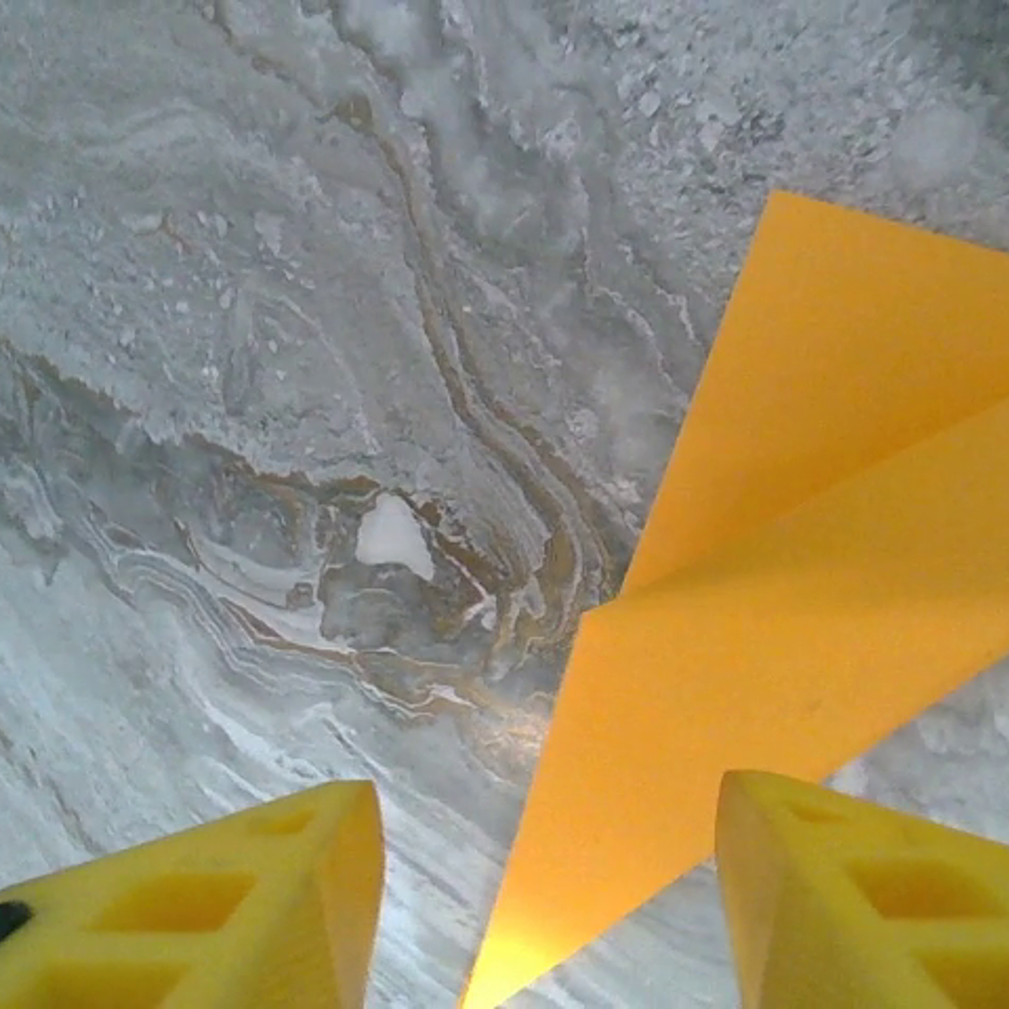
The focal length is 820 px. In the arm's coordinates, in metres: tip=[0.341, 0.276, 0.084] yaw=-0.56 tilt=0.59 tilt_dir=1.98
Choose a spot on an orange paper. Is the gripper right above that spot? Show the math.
Orange paper: pixel (944, 436)
Spot straight below the gripper: (717, 662)
Offset right in the picture ≈ 0.036 m
Offset up in the picture ≈ 0.040 m
Picture right, in the arm's axes = (cos(yaw), sin(yaw)) = (cos(-0.56), sin(-0.56)) = (0.847, -0.531)
Picture up, in the arm's axes = (-sin(yaw), cos(yaw)) = (0.531, 0.847)
Move = offset right × picture right + offset up × picture up = 0.036 × (0.847, -0.531) + 0.040 × (0.531, 0.847) = (0.052, 0.015) m
New position = tip + move = (0.341, 0.276) + (0.052, 0.015) = (0.393, 0.291) m
Distance to move = √(0.052² + 0.015²) = 0.054 m
Lined up (within 0.02 m)? 0.054 ≥ 0.02, so no
